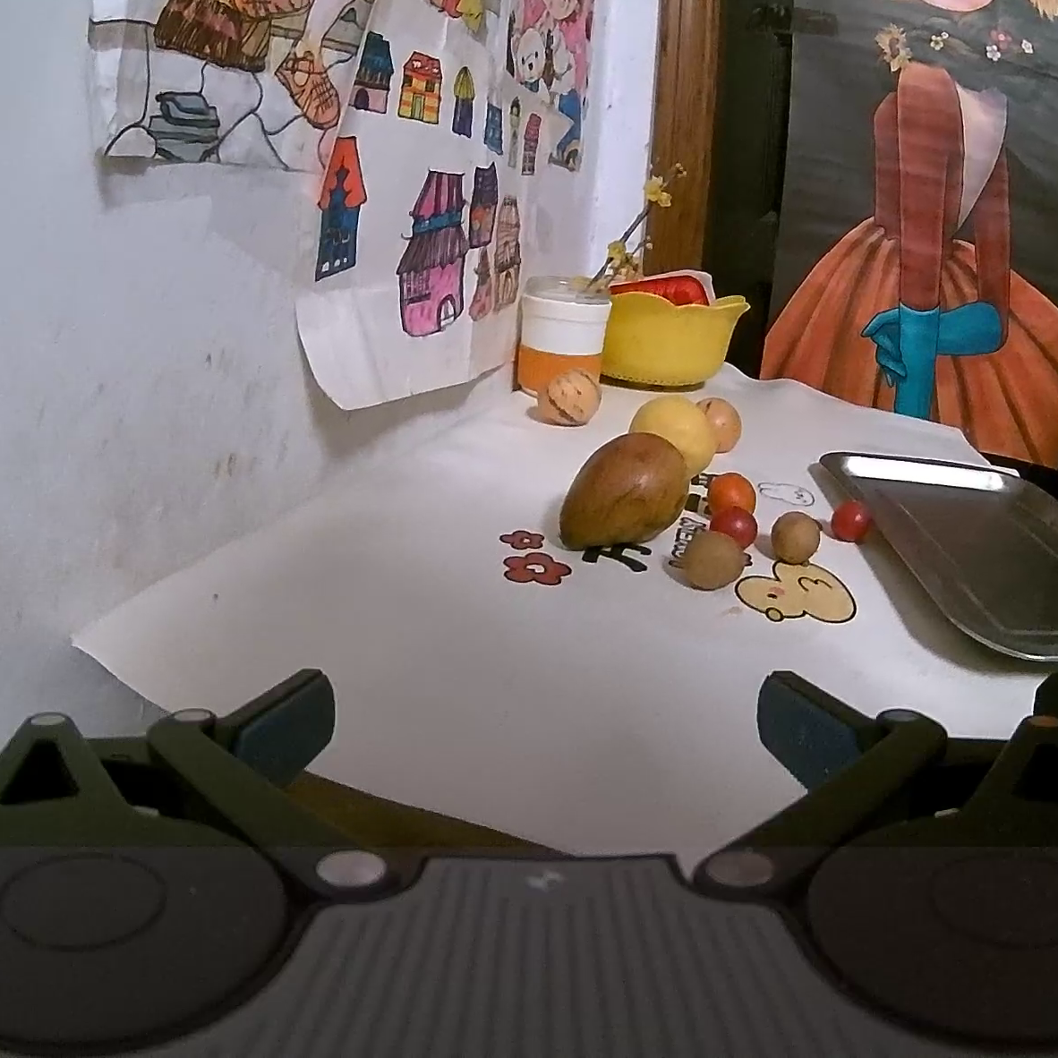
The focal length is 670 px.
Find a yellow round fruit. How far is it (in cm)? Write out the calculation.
Location: (671, 417)
Edge pixels: (645, 403), (712, 456)
Size in the image = √((712 - 645)² + (456 - 403)²) = 85 px
Real size ≈ 5.4 cm
Depth = focal length × real size / size in the image = 670 × 5.4 / 85 = 42.6 cm
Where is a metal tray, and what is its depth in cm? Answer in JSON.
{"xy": [1004, 558], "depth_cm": 34.9}
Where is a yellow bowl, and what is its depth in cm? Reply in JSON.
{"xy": [656, 345], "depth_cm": 64.2}
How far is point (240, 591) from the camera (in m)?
0.253
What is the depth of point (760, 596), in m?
0.297
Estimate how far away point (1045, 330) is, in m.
0.856
